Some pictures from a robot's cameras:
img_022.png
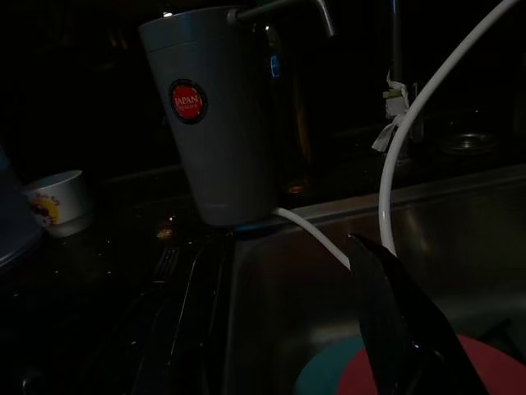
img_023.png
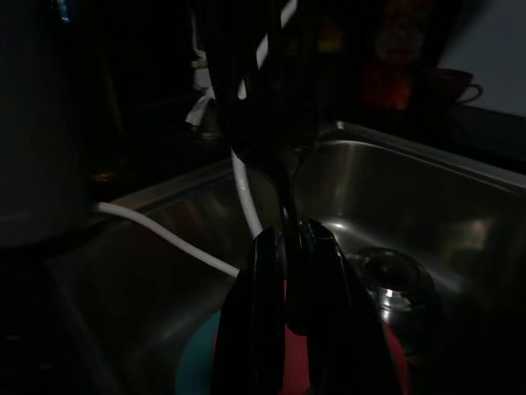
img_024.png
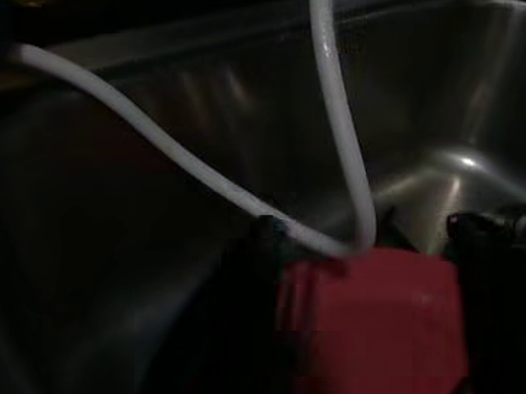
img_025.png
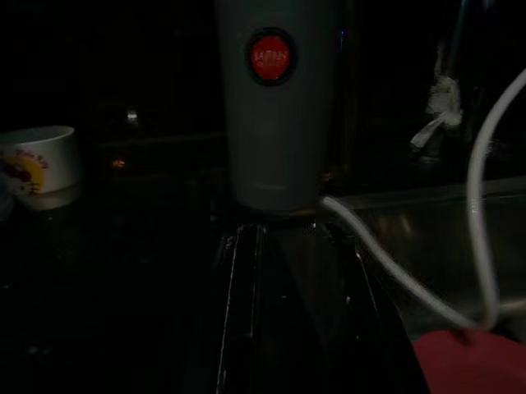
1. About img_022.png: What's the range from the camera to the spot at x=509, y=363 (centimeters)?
35.3 centimetres
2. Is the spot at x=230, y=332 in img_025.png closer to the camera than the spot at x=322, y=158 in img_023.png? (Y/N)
Y
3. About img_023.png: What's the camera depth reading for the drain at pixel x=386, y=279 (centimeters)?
48.1 centimetres
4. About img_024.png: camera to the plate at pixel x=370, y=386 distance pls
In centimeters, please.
35.9 centimetres
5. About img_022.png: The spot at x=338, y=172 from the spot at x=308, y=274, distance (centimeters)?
16.6 centimetres
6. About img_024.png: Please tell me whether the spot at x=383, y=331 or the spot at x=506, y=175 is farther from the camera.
the spot at x=506, y=175
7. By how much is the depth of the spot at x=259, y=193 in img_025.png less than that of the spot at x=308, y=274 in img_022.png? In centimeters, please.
8.9 centimetres
